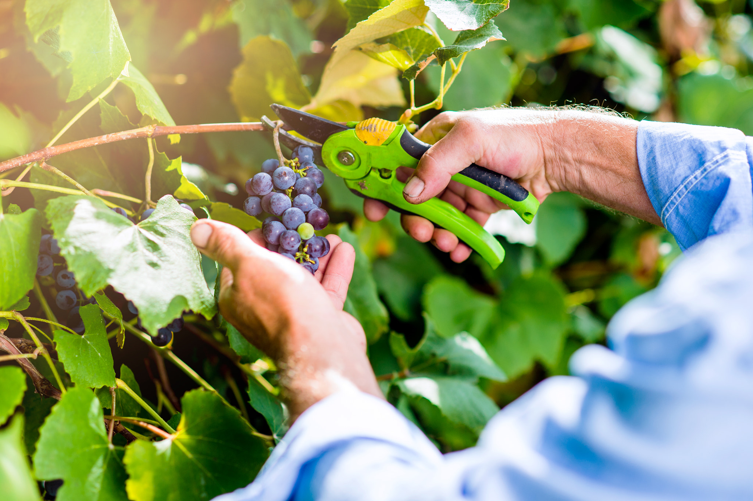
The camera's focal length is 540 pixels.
the bunch of grapes located at (290, 207) width estimate (inches):
2
the pruning shears width across (inches):
2
the pruning shears distance from viewpoint (inches):
16
the black rubber grip overall length (inches):
4
straight-line distance the pruning shears located at (381, 181) to the black rubber grip located at (471, 170) (inches):
3
the green leaf located at (134, 256) length estimate (inches):
4
approx. length of the pruning shears (inches):
9
the bunch of grapes located at (290, 207) len (inches):
3
